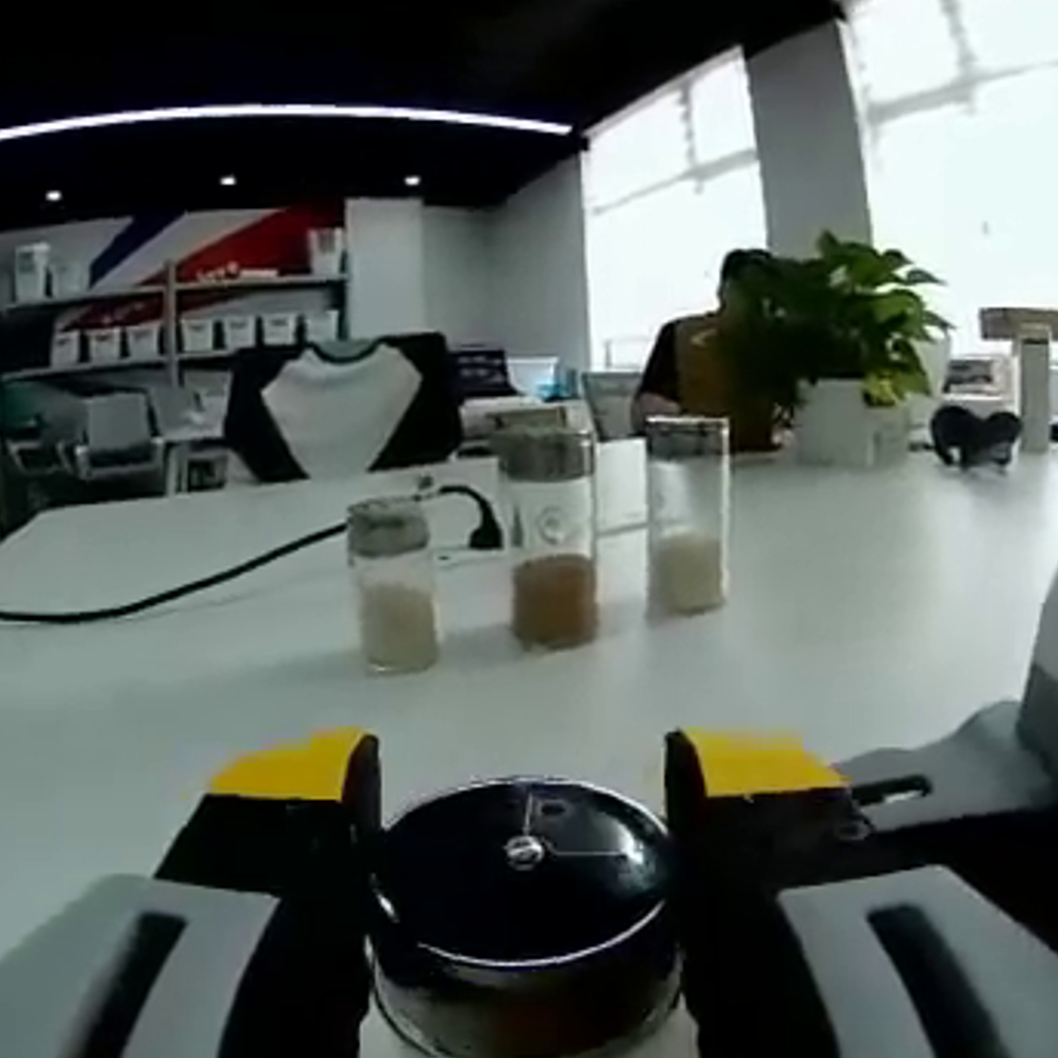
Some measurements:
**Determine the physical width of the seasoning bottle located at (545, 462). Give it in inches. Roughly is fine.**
2

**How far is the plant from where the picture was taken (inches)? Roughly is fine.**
36

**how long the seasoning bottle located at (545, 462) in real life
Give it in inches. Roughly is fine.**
5

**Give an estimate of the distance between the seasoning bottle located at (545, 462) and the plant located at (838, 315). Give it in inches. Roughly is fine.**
30

